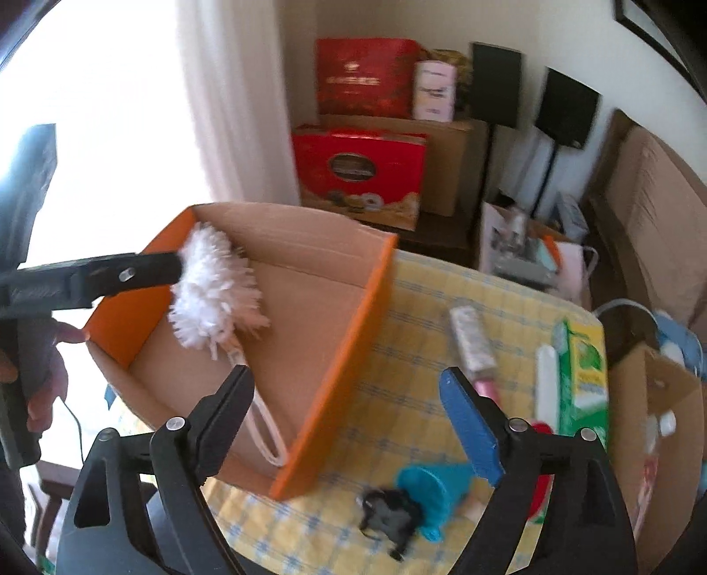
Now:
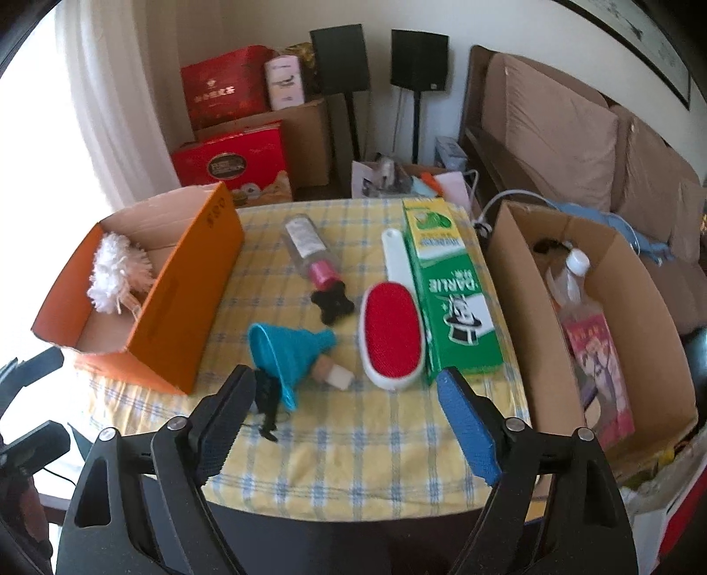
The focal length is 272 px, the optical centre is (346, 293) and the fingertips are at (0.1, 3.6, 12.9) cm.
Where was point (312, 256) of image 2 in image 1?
[481, 372]
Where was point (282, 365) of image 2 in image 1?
[444, 508]
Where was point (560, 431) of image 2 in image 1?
out of view
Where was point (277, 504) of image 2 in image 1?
out of view
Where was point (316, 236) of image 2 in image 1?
[486, 342]
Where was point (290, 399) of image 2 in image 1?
[435, 536]
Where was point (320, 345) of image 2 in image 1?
[468, 481]
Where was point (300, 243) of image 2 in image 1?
[470, 347]
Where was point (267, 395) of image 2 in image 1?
[409, 522]
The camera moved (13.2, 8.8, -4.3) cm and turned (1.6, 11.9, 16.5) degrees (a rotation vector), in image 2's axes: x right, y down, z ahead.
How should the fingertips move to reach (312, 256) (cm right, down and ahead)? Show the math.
Match in image 1: (481, 372)
Lens distortion: too large to triangulate
Estimated depth ≈ 29.2 cm
Right of the camera = (x − centre x) × depth ÷ focal length = (312 − 346) × 29.2 ÷ 272 = -3.6 cm
Down from the camera = (y − centre y) × depth ÷ focal length = (256 − 293) × 29.2 ÷ 272 = -4.0 cm
Offset = (right, down, depth) − fingertips = (-3.6, -4.0, 29.2) − (0.1, 3.6, 12.9) = (-3.7, -7.6, 16.3) cm
Between the fingers? no
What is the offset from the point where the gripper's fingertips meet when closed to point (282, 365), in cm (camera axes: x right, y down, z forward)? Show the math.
Match in image 1: (444, 508)
Lens distortion: too large to triangulate
Estimated depth ≈ 18.9 cm
Right of the camera ≈ -4.7 cm
Down from the camera ≈ 5.2 cm
Offset = (right, down, depth) − fingertips = (-4.7, 5.2, 18.9) − (0.1, 3.6, 12.9) = (-4.8, 1.6, 6.0) cm
Between the fingers? no
